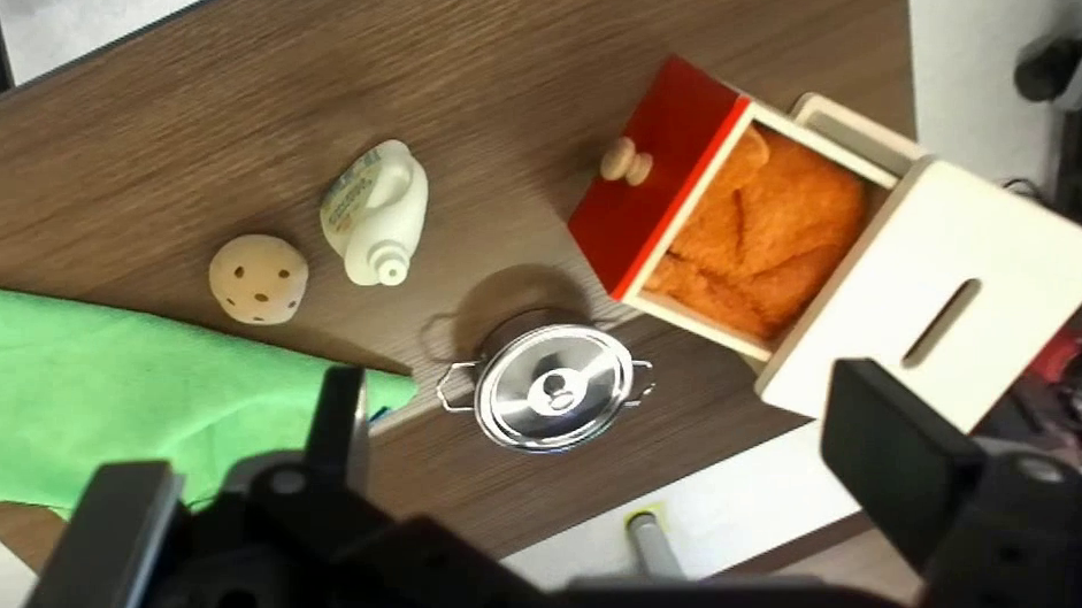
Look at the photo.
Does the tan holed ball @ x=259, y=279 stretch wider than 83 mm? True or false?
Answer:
false
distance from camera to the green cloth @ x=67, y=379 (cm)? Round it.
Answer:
Estimated at 47 cm.
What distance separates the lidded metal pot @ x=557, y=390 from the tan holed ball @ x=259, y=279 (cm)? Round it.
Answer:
My estimate is 20 cm.
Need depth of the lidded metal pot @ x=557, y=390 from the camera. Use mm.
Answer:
Its depth is about 521 mm.
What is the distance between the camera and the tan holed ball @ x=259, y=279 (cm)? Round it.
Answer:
The depth is 44 cm.
